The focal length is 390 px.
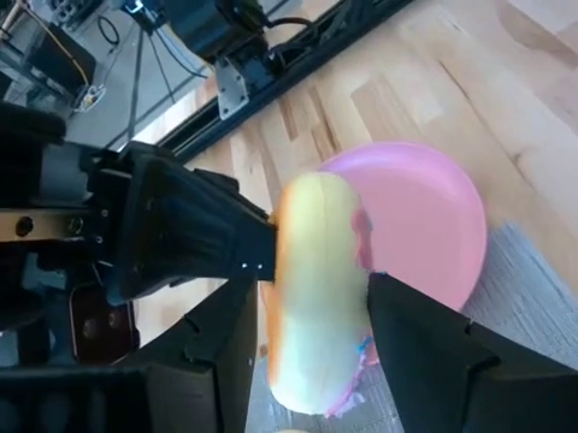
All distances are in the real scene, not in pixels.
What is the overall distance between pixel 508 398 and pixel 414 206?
11.25 inches

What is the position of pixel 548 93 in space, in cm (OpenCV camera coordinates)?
(21.2, -10.1, 31.9)

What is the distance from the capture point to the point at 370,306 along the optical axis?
0.345 feet

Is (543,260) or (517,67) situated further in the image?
(517,67)

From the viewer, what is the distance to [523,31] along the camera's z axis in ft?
1.187

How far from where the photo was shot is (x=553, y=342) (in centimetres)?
24.1

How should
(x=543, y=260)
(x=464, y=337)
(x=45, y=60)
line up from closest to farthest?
1. (x=464, y=337)
2. (x=543, y=260)
3. (x=45, y=60)

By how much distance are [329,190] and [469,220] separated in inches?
8.13

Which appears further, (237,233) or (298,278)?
(237,233)

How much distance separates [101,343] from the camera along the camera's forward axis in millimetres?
164

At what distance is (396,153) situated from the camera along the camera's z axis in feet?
1.124

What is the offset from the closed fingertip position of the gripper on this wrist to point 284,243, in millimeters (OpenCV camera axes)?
(-10, -12, 4)

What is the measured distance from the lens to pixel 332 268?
0.350ft

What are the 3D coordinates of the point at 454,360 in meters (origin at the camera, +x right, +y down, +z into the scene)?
(0.028, 0.024, 0.065)

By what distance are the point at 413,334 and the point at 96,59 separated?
4342mm

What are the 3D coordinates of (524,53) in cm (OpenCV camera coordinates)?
(21.0, -14.6, 35.0)

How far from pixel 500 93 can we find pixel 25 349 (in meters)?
0.386

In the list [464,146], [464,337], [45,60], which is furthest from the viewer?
[45,60]

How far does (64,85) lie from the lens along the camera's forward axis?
136.80 inches

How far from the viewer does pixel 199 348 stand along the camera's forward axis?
6.3 cm

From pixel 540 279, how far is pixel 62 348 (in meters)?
0.281

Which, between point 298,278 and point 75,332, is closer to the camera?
point 298,278

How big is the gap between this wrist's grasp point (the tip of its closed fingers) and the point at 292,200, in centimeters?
2.8

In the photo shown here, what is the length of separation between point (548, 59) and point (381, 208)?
0.621 ft

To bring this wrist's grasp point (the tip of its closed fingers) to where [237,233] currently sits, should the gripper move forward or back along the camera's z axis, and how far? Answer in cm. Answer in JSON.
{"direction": "forward", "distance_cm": 4.4}

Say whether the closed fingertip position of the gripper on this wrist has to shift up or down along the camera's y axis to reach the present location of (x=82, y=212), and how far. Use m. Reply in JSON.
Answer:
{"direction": "up", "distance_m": 0.022}

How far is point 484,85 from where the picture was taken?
0.358 metres
